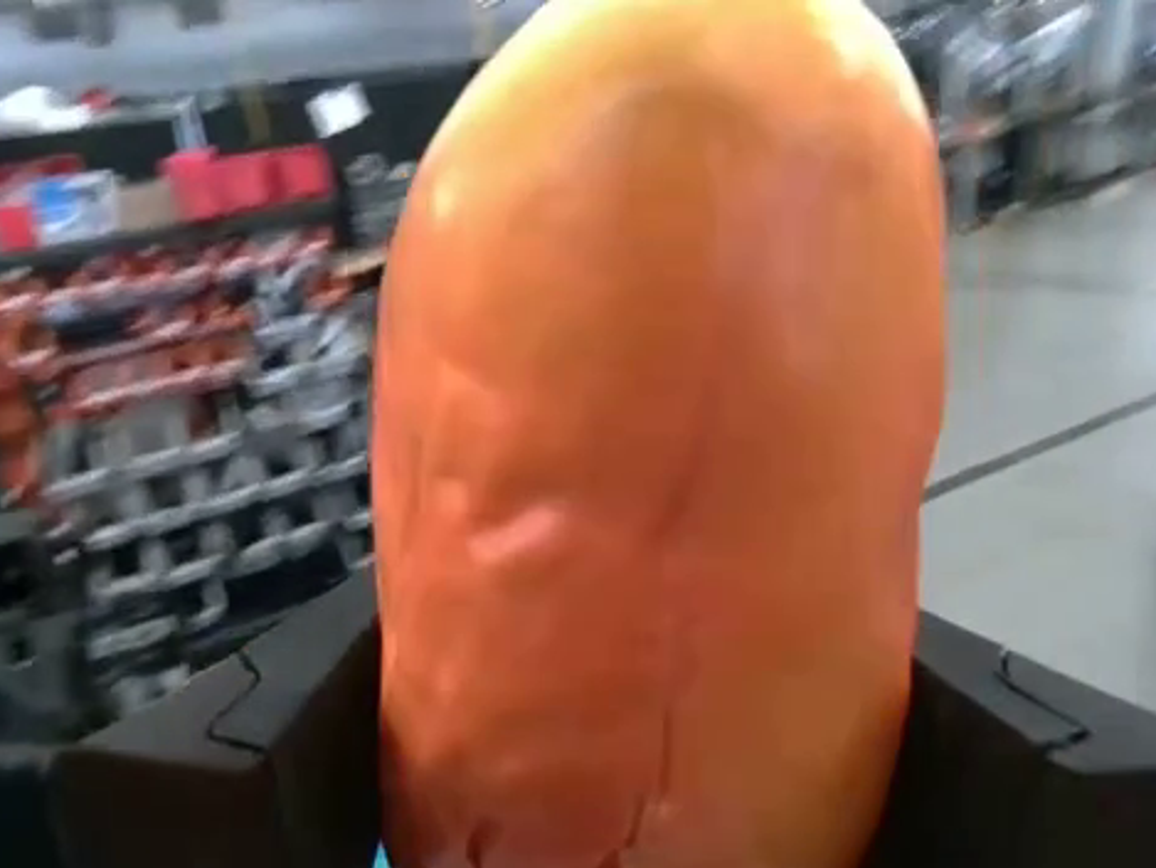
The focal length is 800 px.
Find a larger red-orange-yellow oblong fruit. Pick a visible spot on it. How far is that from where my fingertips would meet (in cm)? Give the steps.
Where the fingertips would meet: at (585, 584), depth ~ 10.9 cm
Larger red-orange-yellow oblong fruit: at (661, 353), depth ~ 6.1 cm
Forward = object depth - fingertip depth = 6.1 - 10.9 = -4.8 cm
Right of the fingertips ~ 0.1 cm
Down from the fingertips ~ -2.6 cm
Total distance = sqrt(forward**2 + right**2 + down**2) = sqrt((-4.8)**2 + 0.1**2 + (-2.6)**2) = 5.5 cm
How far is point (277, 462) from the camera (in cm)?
232.3
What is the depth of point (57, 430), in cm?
208.1
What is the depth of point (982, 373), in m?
3.739
